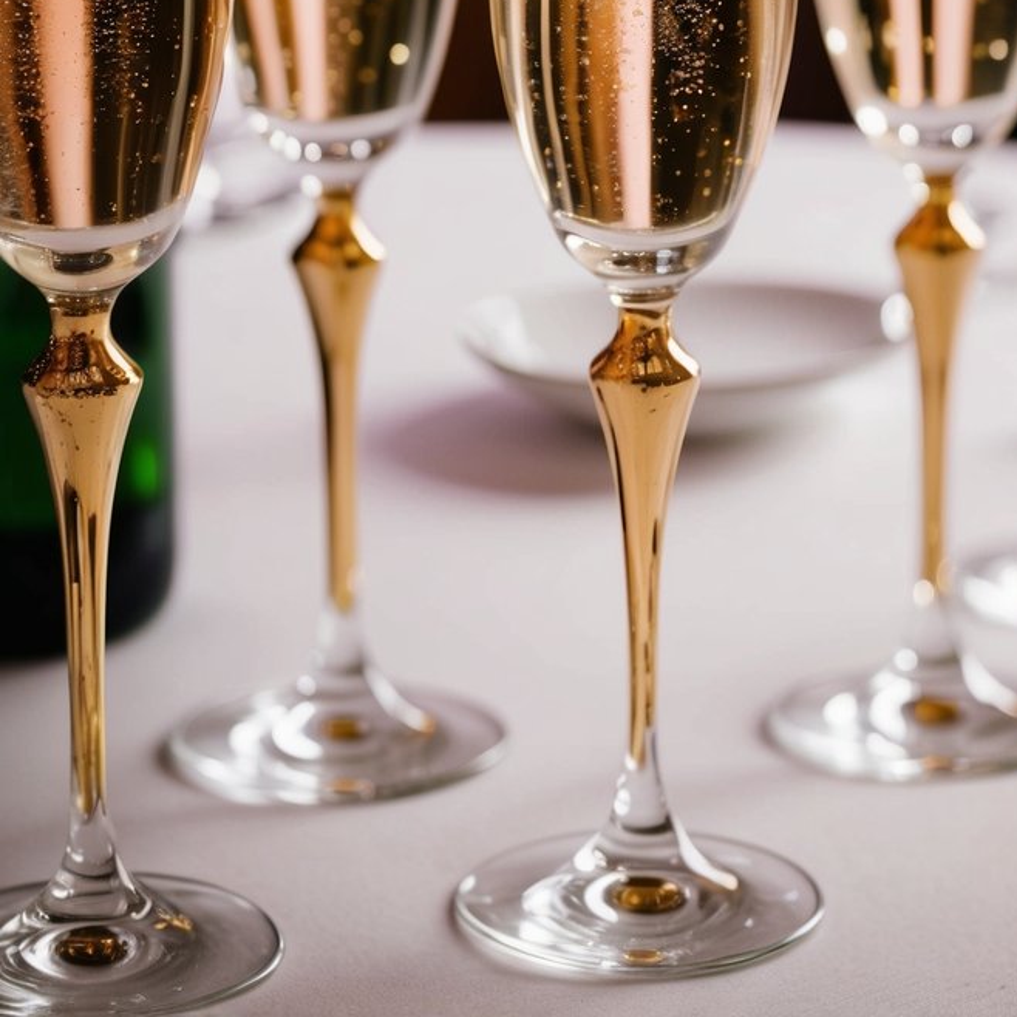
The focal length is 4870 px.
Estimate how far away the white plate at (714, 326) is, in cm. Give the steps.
Edges: (463, 336), (906, 336)
Physical size ≈ 10.3 cm
Apparent size = 906 - 463 = 443 px
Depth = focal length · physical size / apparent size = 4870 · 10.3 / 443 = 113.2 cm
